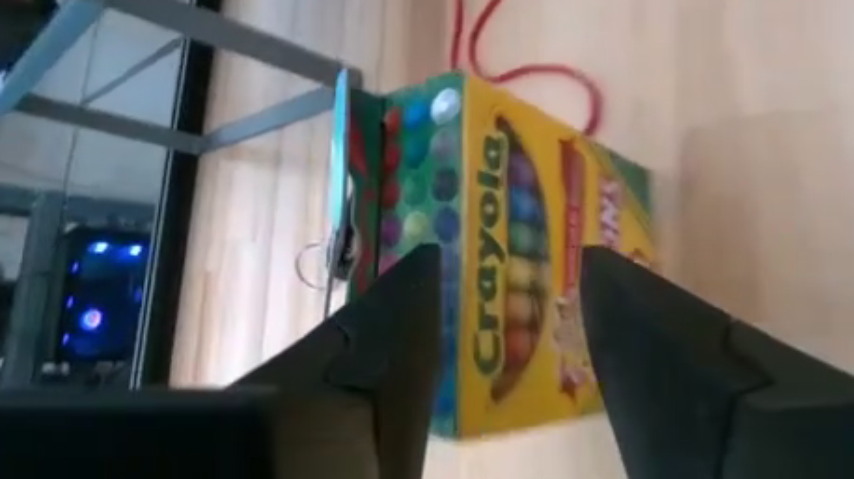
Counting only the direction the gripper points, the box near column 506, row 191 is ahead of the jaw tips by 2 cm.
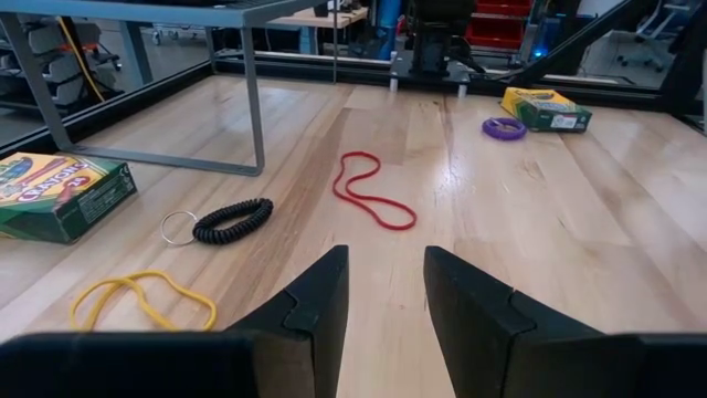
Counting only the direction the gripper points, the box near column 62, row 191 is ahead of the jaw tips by 14 cm.
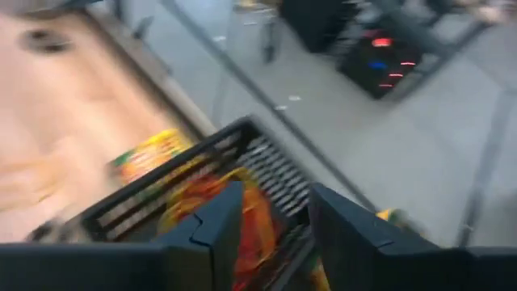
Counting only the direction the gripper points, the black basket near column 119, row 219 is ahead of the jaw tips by 5 cm.
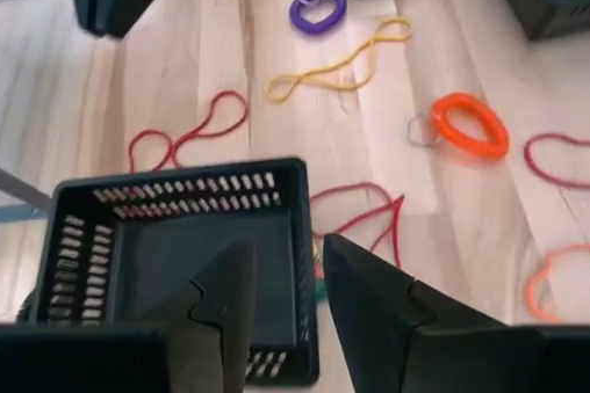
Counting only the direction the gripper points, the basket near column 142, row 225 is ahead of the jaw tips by 15 cm.
